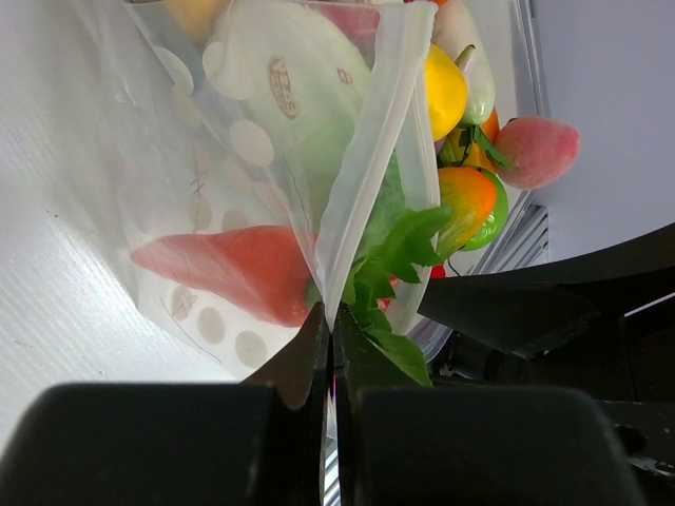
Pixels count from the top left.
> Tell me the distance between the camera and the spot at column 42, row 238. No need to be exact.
23 cm
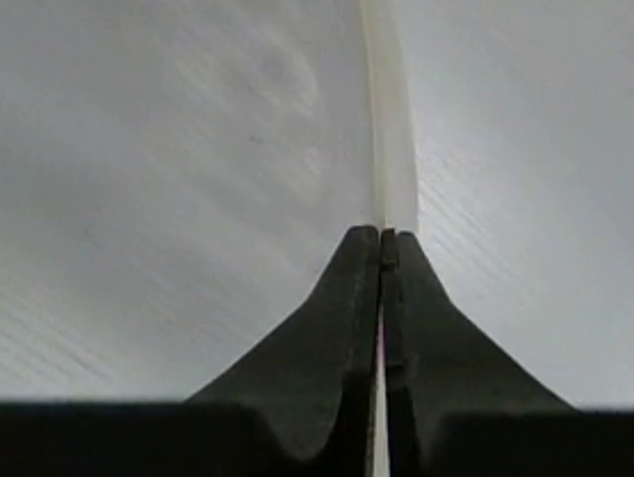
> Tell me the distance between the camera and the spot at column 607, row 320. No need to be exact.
39 cm
